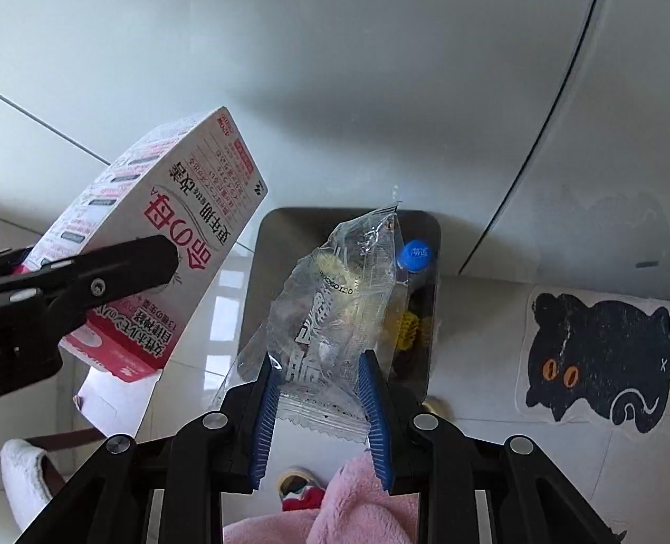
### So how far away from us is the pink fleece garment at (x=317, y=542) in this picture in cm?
Around 36.3 cm

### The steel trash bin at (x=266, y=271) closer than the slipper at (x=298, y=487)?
Yes

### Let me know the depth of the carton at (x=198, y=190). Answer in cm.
Around 12.4 cm

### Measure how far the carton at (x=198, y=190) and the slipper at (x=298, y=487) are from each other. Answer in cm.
Around 66.9 cm

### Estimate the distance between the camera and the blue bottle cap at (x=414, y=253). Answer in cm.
Around 32.4 cm

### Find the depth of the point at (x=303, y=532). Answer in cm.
Around 40.0 cm

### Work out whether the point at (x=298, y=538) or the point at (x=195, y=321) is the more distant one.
The point at (x=195, y=321)

